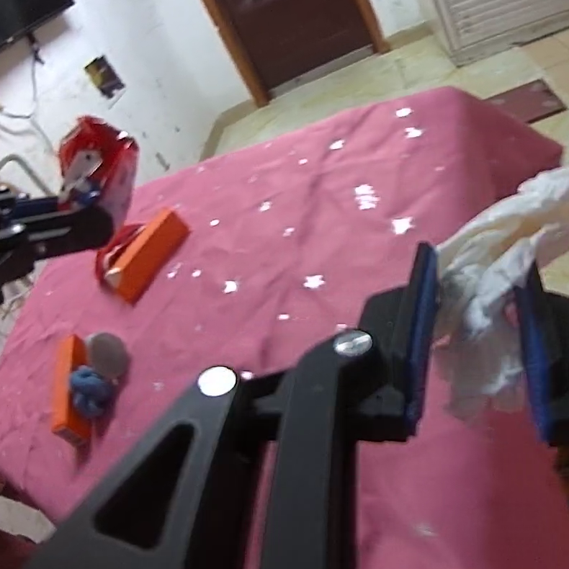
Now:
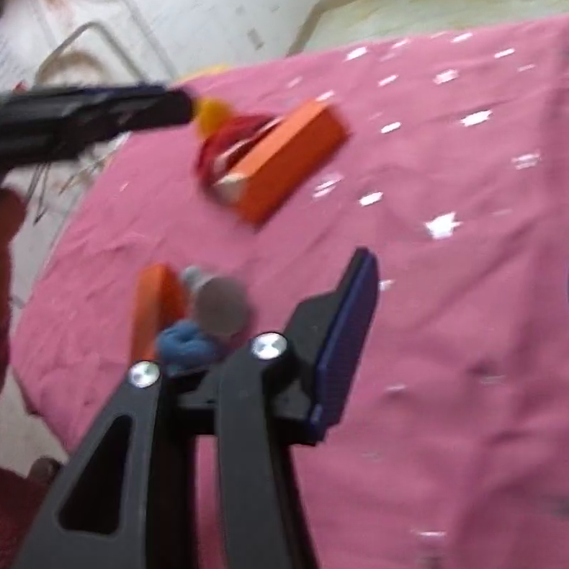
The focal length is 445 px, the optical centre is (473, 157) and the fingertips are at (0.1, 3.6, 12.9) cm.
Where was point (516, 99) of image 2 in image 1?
[292, 187]
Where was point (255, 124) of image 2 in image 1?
[129, 232]
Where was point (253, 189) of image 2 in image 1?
[127, 278]
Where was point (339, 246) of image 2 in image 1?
[178, 307]
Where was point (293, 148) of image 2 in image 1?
[150, 245]
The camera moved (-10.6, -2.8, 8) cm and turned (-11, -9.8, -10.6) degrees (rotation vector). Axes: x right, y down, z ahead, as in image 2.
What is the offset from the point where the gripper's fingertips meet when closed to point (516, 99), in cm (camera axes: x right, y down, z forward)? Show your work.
Match in image 1: (292, 187)
Lens distortion: too large to triangulate
Depth by eye: about 26.4 cm
Right of the camera = (x - centre x) * depth / focal length = (516 - 473) * 26.4 / 445 = 2.6 cm
Down from the camera = (y - centre y) * depth / focal length = (99 - 157) * 26.4 / 445 = -3.4 cm
From the fingertips = (right, down, depth) - fingertips = (2.6, -3.4, 26.4) - (0.1, 3.6, 12.9) = (2.5, -7.0, 13.5) cm
If I closed now, would that point be between the fingertips? no
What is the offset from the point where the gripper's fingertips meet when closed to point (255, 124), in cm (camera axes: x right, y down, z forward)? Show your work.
Match in image 1: (129, 232)
Lens distortion: too large to triangulate
Depth by eye: about 28.8 cm
Right of the camera: about -15.5 cm
Down from the camera: about -2.4 cm
From the fingertips = (right, down, depth) - fingertips = (-15.5, -2.4, 28.8) - (0.1, 3.6, 12.9) = (-15.6, -6.0, 15.9) cm
If I closed now, would that point be between the fingertips? no
